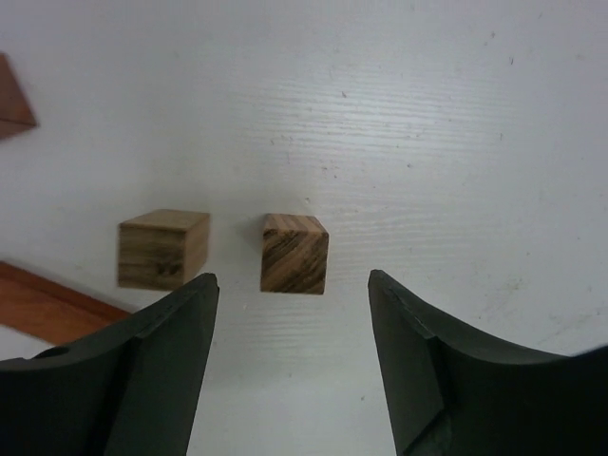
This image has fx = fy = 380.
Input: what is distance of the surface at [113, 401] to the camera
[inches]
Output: Approx. 2.7 inches.
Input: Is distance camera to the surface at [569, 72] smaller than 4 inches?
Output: No.
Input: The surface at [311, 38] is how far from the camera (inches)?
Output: Approx. 8.2 inches.
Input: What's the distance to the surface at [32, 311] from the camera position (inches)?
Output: Approx. 8.2 inches.
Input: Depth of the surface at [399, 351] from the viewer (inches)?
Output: Approx. 4.0 inches.
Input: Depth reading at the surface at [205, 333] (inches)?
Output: Approx. 5.2 inches.
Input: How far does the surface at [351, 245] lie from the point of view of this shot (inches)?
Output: Approx. 9.1 inches.
